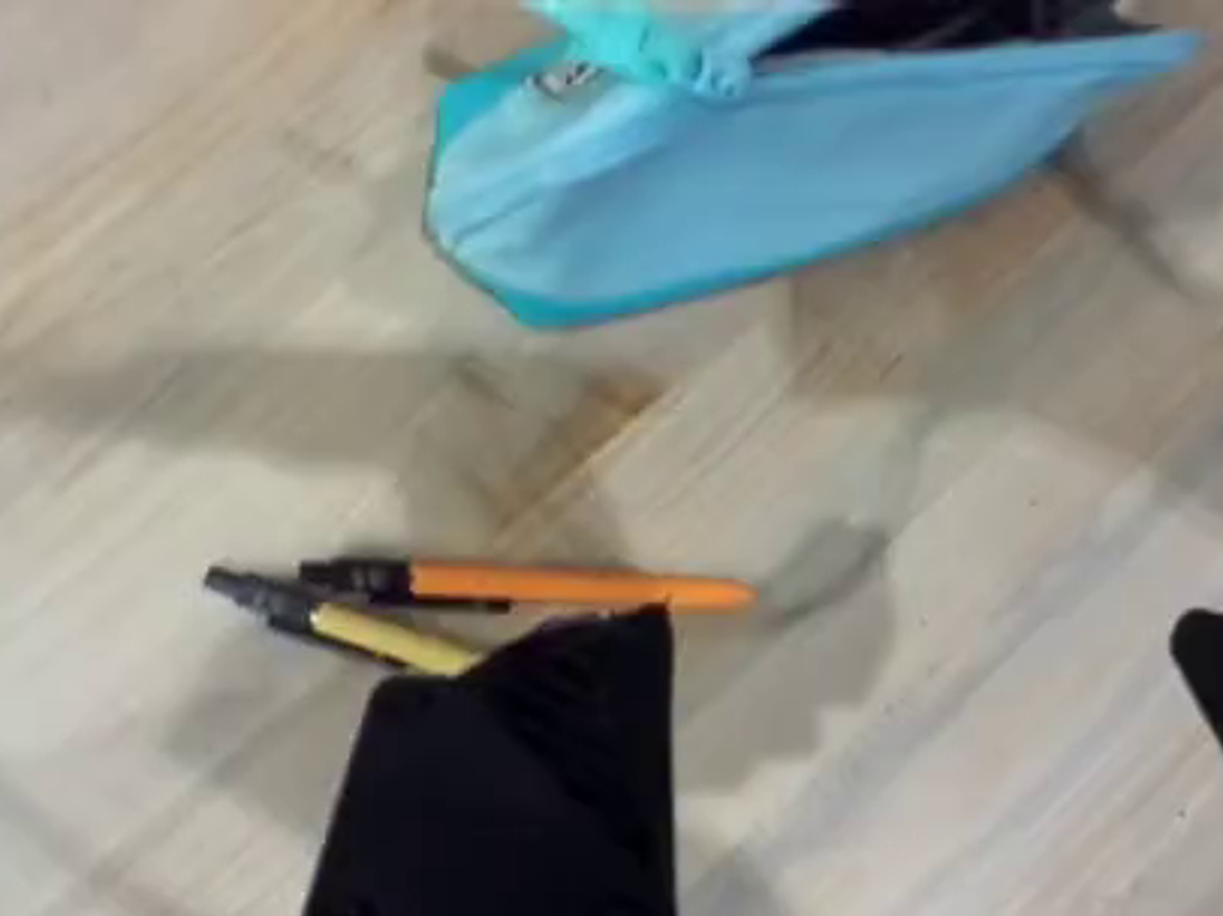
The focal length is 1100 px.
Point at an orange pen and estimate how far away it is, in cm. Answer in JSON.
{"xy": [396, 583], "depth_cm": 33.7}
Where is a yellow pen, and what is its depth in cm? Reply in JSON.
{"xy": [302, 616], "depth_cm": 33.1}
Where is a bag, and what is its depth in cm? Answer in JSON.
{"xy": [697, 149], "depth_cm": 28.0}
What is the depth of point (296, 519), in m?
0.336
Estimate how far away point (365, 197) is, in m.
0.337
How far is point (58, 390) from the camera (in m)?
0.317
